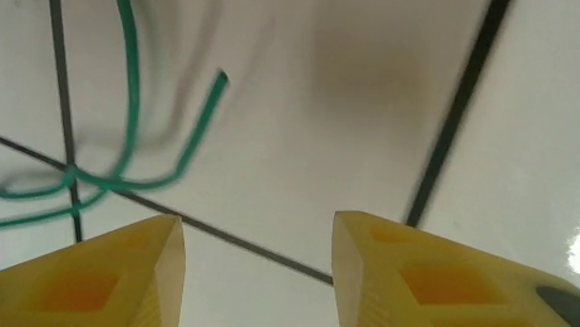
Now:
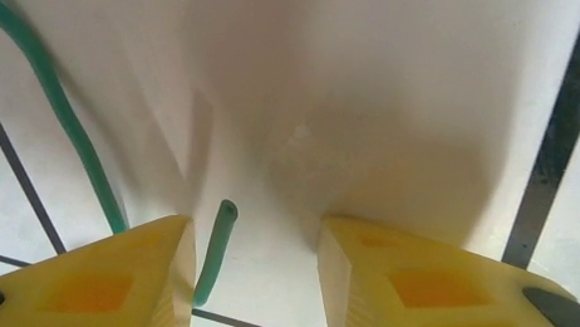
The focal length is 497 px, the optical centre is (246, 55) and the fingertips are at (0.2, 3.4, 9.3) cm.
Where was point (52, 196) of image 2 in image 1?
[78, 75]
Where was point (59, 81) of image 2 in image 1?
out of view
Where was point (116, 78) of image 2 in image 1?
out of view
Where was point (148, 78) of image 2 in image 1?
out of view
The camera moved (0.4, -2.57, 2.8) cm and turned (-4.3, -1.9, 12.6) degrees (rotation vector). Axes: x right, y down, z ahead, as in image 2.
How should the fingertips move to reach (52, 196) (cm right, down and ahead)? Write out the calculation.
Same point in image 1: (78, 75)
Lens distortion: small
Corrected for the turn = (78, 75) rotated by (4.3, 1.9, -12.6) degrees = (101, 72)
Parallax in y = 72 - 196 = -124 px
Pixels from centre = 72 - 55 = 17 px
Depth = (focal length × move down - pixels from centre × move ahead) / parallax = (497 × (-2.57) - 17 × 2.8) / (-124) = (-1277.29 - 47.6) / (-124) = -1324.89 / (-124) = 10.7 cm
Right of the camera = (x - centre x) × depth / focal length = (52 - 246) × 10.7 / 497 = -4.2 cm
Down from the camera = (y - centre y) × depth / focal length = (196 - 55) × 10.7 / 497 = 3.0 cm
Offset = (right, down, depth) - fingertips = (-4.2, 3.0, 10.7) - (0.2, 3.4, 9.3) = (-4.4, -0.4, 1.4) cm
Between the fingers? maybe
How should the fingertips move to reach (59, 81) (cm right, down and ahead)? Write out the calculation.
Same point in image 1: out of view, so can't triangulate
Depth by eye ≈ 8.8 cm
Right of the camera = (x - centre x) × depth / focal length = (59 - 246) × 8.8 / 497 = -3.3 cm
Down from the camera = (y - centre y) × depth / focal length = (81 - 55) × 8.8 / 497 = 0.5 cm
Offset = (right, down, depth) - fingertips = (-3.3, 0.5, 8.8) - (0.2, 3.4, 9.3) = (-3.5, -2.9, -0.5) cm
Between the fingers? no
